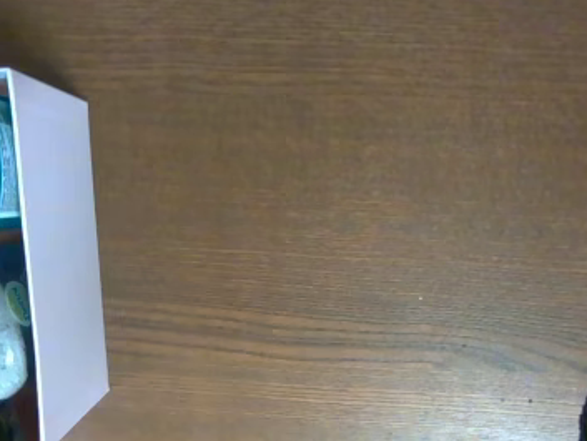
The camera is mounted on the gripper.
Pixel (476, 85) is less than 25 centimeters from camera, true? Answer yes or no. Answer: No
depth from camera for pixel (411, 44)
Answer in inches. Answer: Estimated at 13.4 inches.
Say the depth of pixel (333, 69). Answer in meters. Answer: About 0.341 meters.
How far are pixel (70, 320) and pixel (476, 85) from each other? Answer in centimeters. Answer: About 28.0 centimeters, straight-line.
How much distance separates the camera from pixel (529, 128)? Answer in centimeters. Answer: About 34.1 centimeters from the camera.
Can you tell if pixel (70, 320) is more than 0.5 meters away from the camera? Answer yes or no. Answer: No
